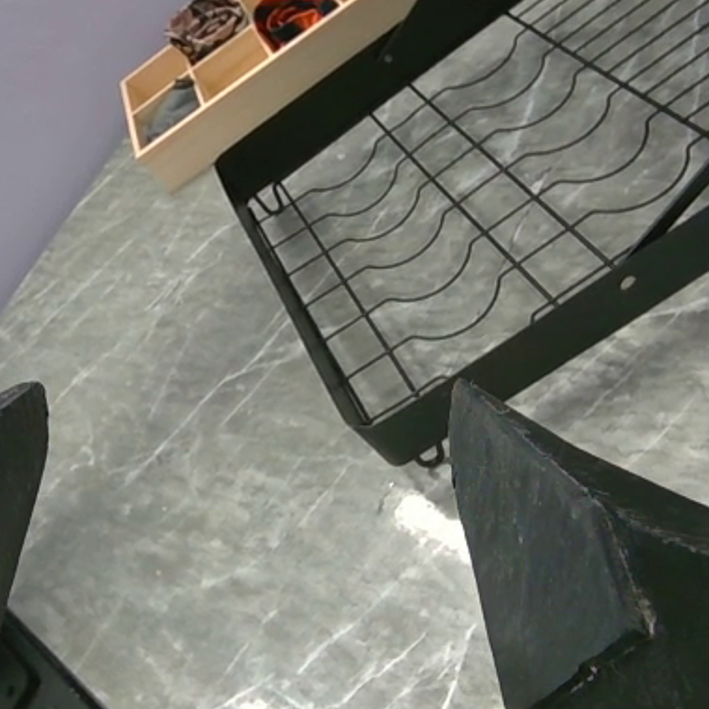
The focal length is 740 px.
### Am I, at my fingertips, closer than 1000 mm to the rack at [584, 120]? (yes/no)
Yes

